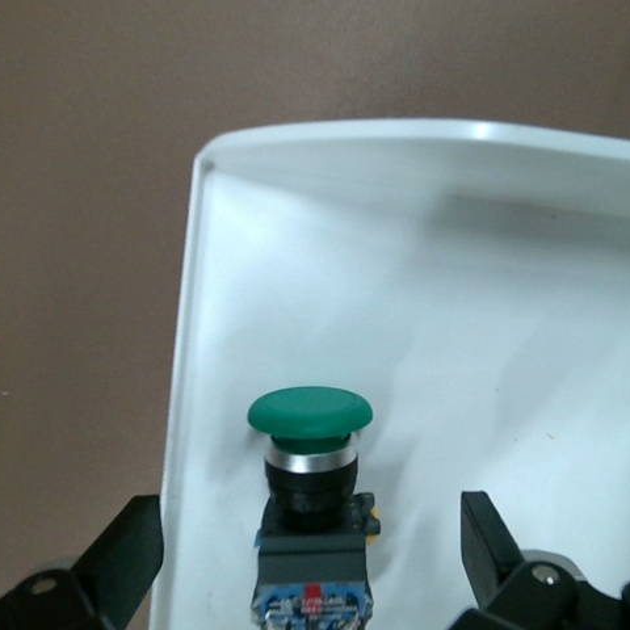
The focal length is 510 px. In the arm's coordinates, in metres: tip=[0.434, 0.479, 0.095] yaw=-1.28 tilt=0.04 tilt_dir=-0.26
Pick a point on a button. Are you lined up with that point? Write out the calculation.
Button: at (311, 504)
Spot straight below the gripper: (312, 486)
Offset right in the picture: about -0.001 m
Offset up in the picture: about -0.007 m
Picture right, in the arm's axes = (cos(yaw), sin(yaw)) = (cos(-1.28), sin(-1.28)) = (0.287, -0.958)
Picture up, in the arm's axes = (-sin(yaw), cos(yaw)) = (0.958, 0.287)
Move = offset right * picture right + offset up * picture up = -0.001 * (0.287, -0.958) + (-0.007) * (0.958, 0.287) = (-0.007, -0.001) m
New position = tip + move = (0.434, 0.479) + (-0.007, -0.001) = (0.427, 0.478) m
Length of the move = sqrt((-0.007)^2 + (-0.001)^2) = 0.007 m
Lined up (within 0.02 m)? 0.007 < 0.02, so yes
